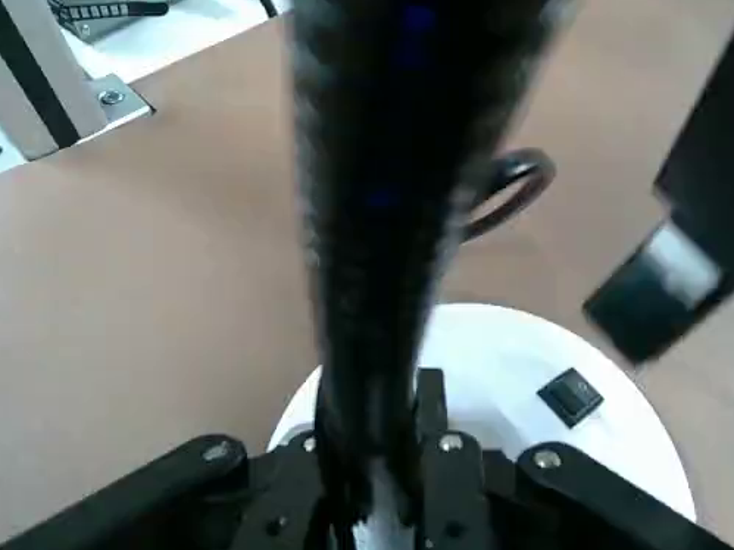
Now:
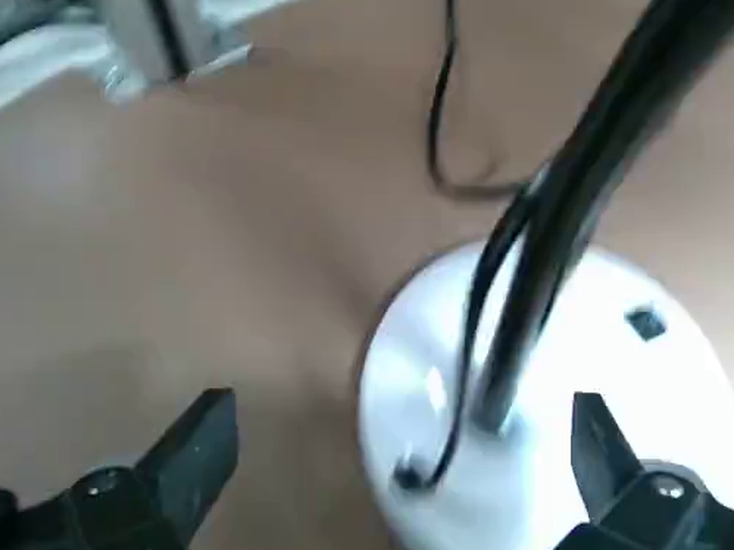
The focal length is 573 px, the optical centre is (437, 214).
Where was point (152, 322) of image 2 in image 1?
[3, 447]
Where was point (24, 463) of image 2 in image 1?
out of view
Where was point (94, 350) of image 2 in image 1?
out of view
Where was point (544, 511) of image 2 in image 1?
out of view
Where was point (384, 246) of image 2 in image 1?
[287, 328]
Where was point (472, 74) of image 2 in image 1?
hidden
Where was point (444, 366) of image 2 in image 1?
hidden
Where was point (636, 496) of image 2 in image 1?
on the gripper
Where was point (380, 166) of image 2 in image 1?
[286, 233]
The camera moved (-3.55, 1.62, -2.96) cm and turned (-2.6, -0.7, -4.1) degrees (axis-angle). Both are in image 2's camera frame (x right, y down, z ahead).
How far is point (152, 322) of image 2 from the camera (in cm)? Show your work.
Same point in image 1: (3, 447)
Lens distortion: small
Corrected for the turn = (3, 447) rotated by (2.6, 0.7, 4.1) degrees = (6, 385)
Disparity in x = 6 - 152 = -146 px
Pixels from centre = 6 - 437 = -431 px
Depth = (focal length × move right - pixels from centre × move ahead) / disparity = (573 × (-3.55) - (-431) × (-2.96)) / (-146) = (-2034.15 - 1275.76) / (-146) = -3309.91 / (-146) = 22.7 cm
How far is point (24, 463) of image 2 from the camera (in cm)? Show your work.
Same point in image 1: out of view, so can't triangulate
Depth by eye ≈ 19.2 cm
